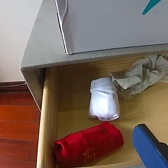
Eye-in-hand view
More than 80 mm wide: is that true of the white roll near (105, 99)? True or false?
False.

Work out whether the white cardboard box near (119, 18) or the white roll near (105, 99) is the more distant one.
The white roll.

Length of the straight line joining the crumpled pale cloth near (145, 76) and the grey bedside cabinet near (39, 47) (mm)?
244 mm.

